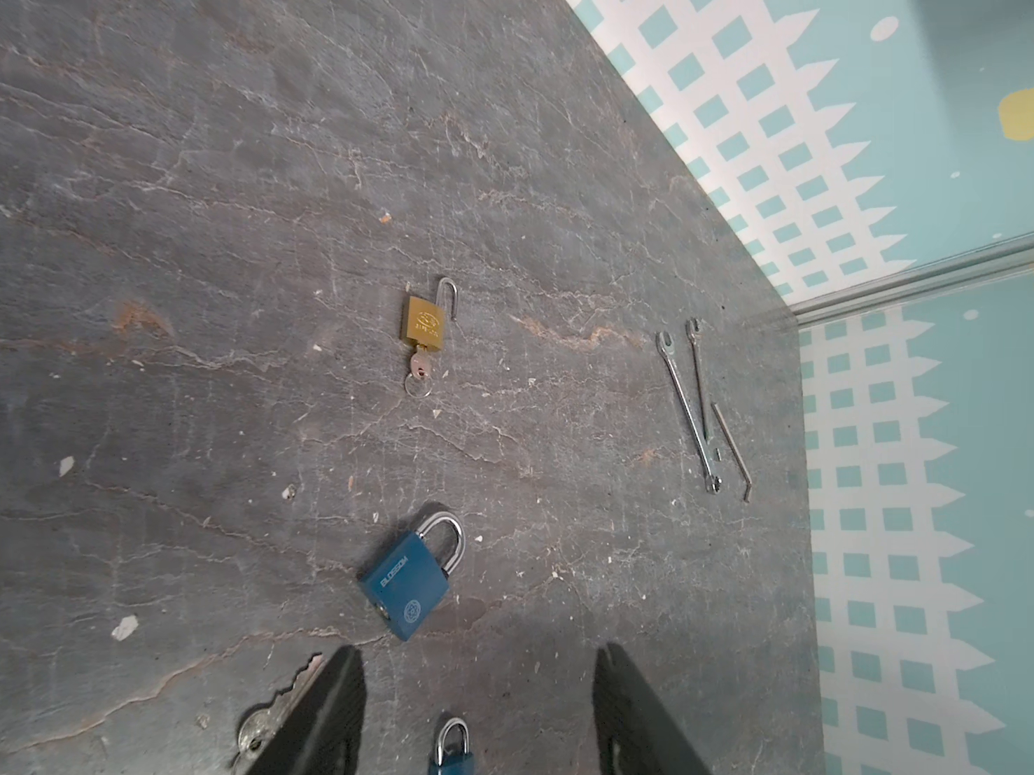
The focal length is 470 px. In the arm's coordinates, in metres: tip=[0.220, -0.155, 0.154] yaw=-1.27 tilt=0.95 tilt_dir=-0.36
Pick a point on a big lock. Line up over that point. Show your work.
Big lock: at (411, 578)
Spot straight below the gripper: (251, 597)
Offset right in the picture ≈ 0.072 m
Offset up in the picture ≈ 0.003 m
Picture right, in the arm's axes = (cos(yaw), sin(yaw)) = (cos(-1.27), sin(-1.27)) = (0.296, -0.955)
Picture up, in the arm's axes = (-sin(yaw), cos(yaw)) = (0.955, 0.296)
Move = offset right × picture right + offset up × picture up = 0.072 × (0.296, -0.955) + 0.003 × (0.955, 0.296) = (0.024, -0.068) m
Goal = tip + move = (0.220, -0.155) + (0.024, -0.068) = (0.244, -0.223) m
Length of the move = √(0.024² + (-0.068)²) = 0.072 m
Lined up before moving (within 0.02 m)? 0.072 ≥ 0.02, so no
